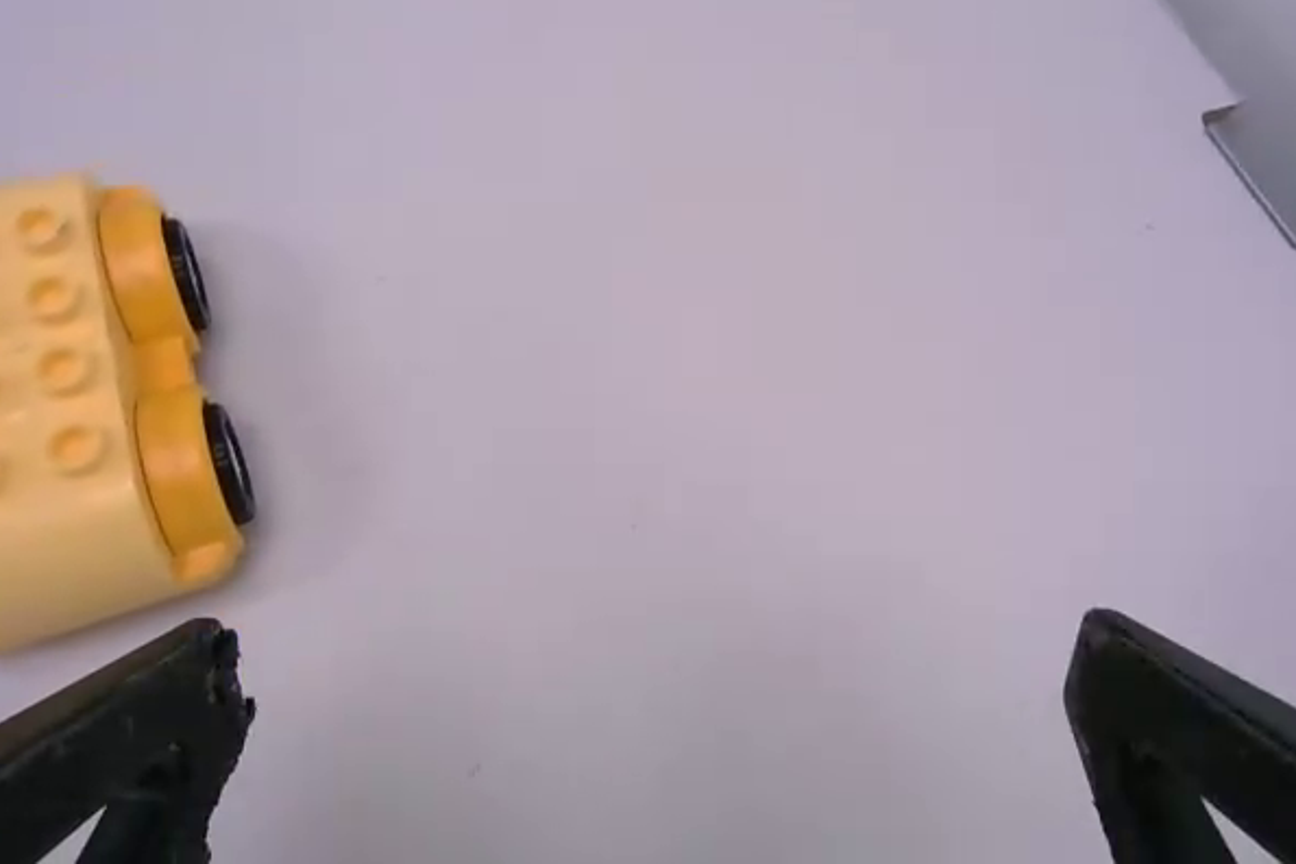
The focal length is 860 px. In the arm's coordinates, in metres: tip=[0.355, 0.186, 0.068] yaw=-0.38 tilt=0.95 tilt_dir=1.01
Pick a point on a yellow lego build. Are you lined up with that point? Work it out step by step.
Yellow lego build: at (103, 503)
Where the gripper would land if lowered straight down: (541, 726)
Offset right in the picture ≈ -0.084 m
Offset up in the picture ≈ 0.033 m
Picture right, in the arm's axes = (cos(yaw), sin(yaw)) = (cos(-0.38), sin(-0.38)) = (0.929, -0.371)
Picture up, in the arm's axes = (-sin(yaw), cos(yaw)) = (0.371, 0.929)
Move = offset right × picture right + offset up × picture up = -0.084 × (0.929, -0.371) + 0.033 × (0.371, 0.929) = (-0.066, 0.062) m
New position = tip + move = (0.355, 0.186) + (-0.066, 0.062) = (0.289, 0.248) m
Distance to move = √((-0.066)² + 0.062²) = 0.091 m
Lined up (within 0.02 m)? 0.091 ≥ 0.02, so no
